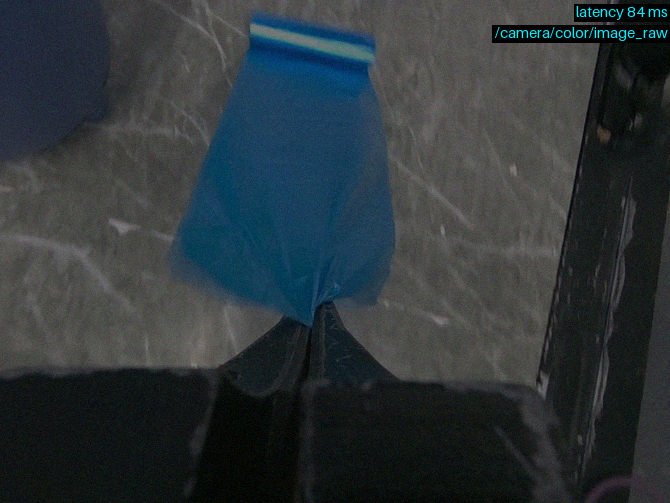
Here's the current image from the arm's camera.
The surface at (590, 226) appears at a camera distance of forty-four centimetres.
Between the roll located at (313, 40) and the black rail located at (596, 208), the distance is thirty-five centimetres.
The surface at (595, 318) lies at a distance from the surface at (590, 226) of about ten centimetres.
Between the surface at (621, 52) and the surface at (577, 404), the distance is thirty-nine centimetres.
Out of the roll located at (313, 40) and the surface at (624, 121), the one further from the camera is the surface at (624, 121).
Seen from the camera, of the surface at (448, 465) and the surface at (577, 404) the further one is the surface at (577, 404).
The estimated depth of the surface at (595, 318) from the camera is forty-two centimetres.
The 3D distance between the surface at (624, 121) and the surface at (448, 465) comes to fifty-five centimetres.
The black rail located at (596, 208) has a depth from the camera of forty-four centimetres.
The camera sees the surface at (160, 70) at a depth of thirty-seven centimetres.
